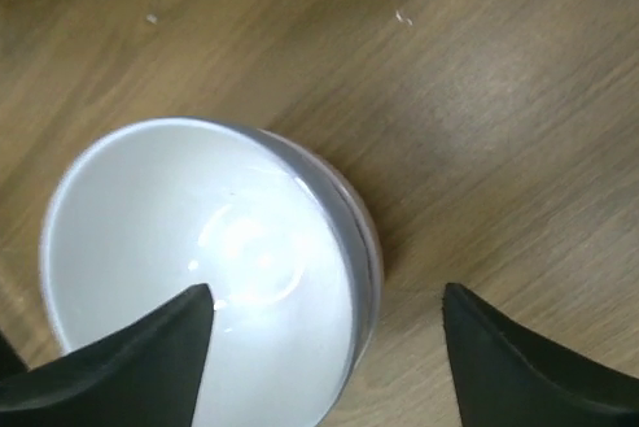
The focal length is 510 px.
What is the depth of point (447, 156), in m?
0.229
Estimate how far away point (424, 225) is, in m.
0.236
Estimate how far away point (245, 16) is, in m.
0.245
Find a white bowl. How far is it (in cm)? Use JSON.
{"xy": [128, 217], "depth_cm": 18.5}
